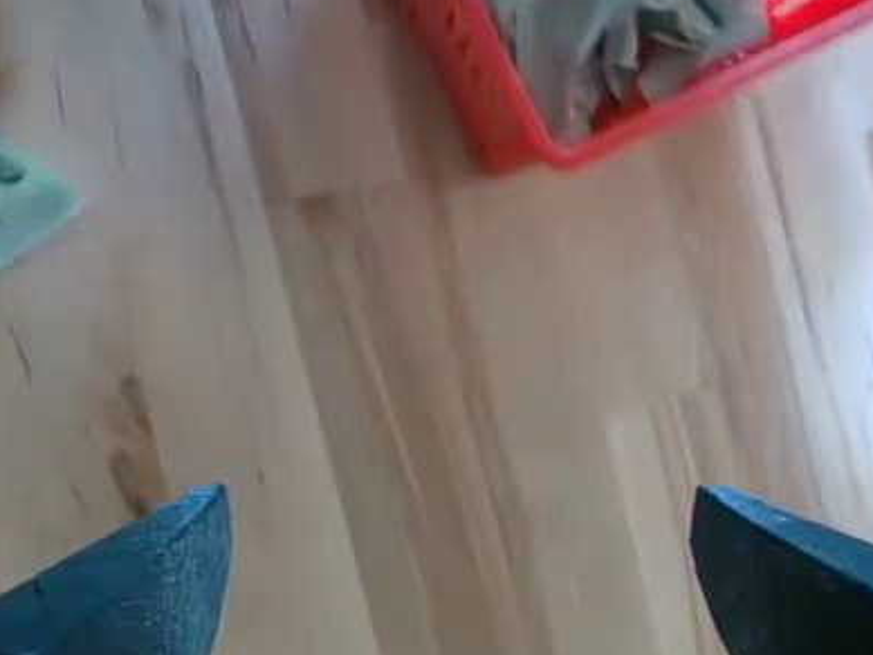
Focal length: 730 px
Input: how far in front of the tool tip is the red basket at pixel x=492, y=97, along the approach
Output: 103mm
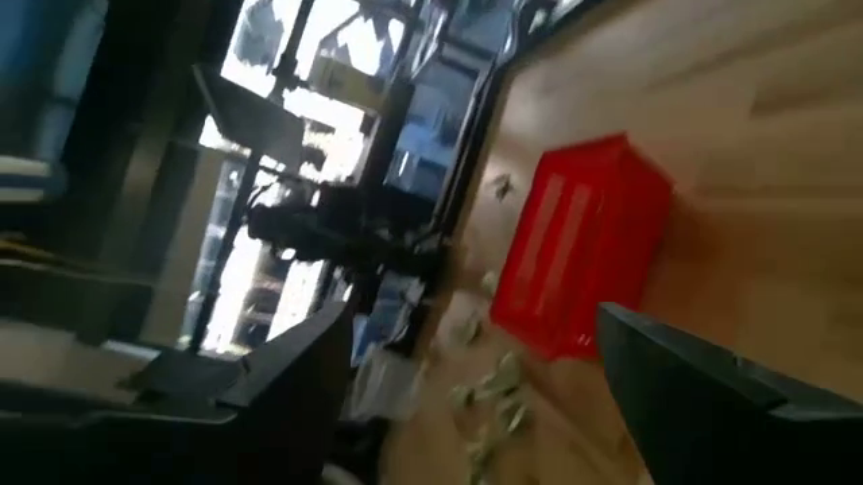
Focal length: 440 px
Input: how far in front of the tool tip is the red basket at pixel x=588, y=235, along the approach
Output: 173mm
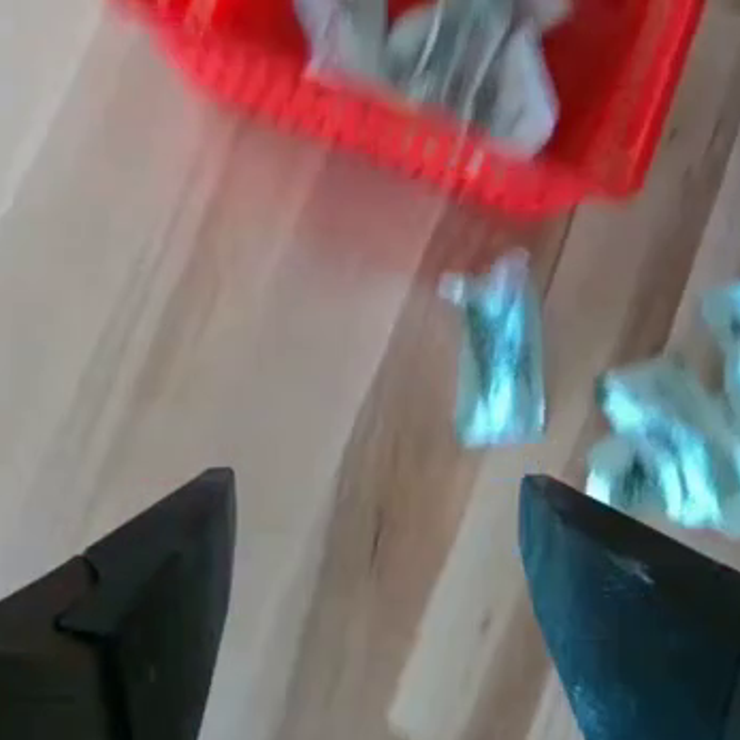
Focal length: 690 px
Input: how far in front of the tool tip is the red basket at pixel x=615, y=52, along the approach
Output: 154mm
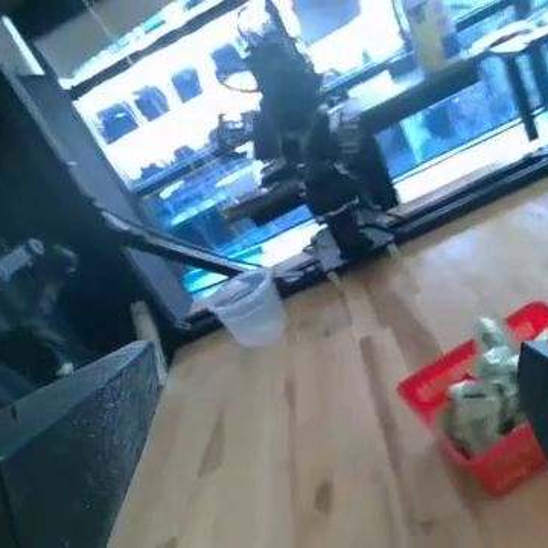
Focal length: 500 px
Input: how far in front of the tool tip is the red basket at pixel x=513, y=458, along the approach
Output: 177mm
